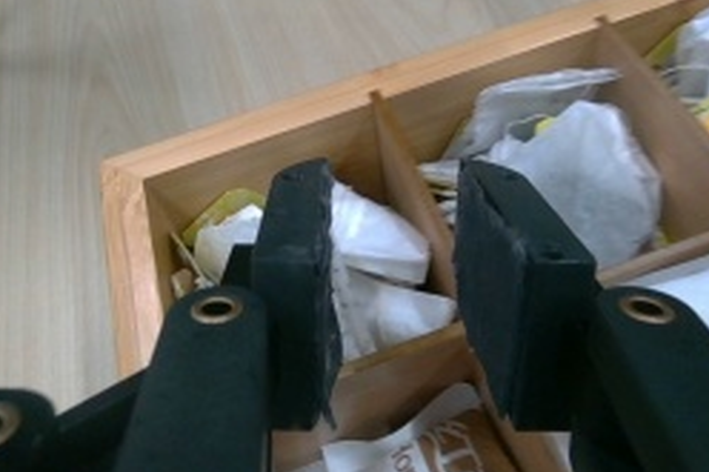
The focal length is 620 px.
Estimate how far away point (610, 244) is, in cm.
15.0
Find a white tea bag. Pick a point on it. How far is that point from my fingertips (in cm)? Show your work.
Where the fingertips would meet: pixel (387, 204), depth ≈ 11.2 cm
White tea bag: pixel (587, 164), depth ≈ 15.8 cm
Forward = object depth − fingertip depth = 15.8 − 11.2 = 4.6 cm
Right of the fingertips ≈ 5.5 cm
Down from the fingertips ≈ -0.7 cm
Straight-line distance = √(forward² + right² + down²) = √(4.6² + 5.5² + (-0.7)²) = 7.2 cm
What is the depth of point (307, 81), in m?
0.285
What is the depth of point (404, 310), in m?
0.148
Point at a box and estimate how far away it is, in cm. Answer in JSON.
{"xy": [375, 121], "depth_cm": 17.5}
